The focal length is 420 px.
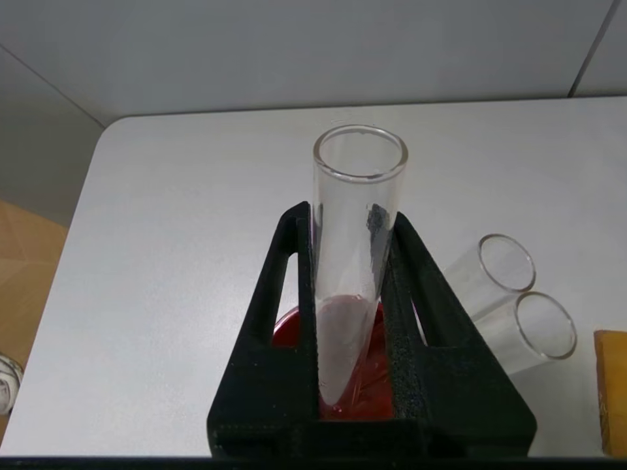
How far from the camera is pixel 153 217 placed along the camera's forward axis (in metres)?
0.35

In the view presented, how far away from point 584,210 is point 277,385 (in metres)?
0.27

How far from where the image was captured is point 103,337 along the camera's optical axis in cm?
32.2

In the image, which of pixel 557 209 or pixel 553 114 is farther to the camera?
pixel 553 114

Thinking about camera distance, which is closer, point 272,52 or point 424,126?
point 272,52

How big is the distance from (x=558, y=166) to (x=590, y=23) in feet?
0.28

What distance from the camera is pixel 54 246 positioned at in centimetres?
138.9

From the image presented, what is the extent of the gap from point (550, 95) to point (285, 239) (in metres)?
0.27

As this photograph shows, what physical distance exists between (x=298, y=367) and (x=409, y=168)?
0.25m

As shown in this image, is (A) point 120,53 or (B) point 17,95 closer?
(A) point 120,53

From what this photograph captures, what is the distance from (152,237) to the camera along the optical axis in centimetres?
34.2

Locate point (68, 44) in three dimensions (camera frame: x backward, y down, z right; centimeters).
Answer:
(-30.4, -14.1, -18.1)

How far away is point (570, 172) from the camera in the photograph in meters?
0.28

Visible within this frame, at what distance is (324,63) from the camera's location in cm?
29.5

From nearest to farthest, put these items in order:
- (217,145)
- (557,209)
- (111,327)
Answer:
(557,209)
(111,327)
(217,145)

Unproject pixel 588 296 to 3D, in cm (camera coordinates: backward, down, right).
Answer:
(-25.2, 3.6, 16.4)

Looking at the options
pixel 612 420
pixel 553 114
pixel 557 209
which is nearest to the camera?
pixel 612 420

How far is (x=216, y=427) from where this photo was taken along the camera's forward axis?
0.07m

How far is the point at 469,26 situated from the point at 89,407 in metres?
0.36

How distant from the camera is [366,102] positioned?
334 mm

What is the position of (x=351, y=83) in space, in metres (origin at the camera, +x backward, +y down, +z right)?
(-0.314, -0.113, 0.028)

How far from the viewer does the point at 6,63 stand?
0.34m

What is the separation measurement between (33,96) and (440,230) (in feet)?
1.24
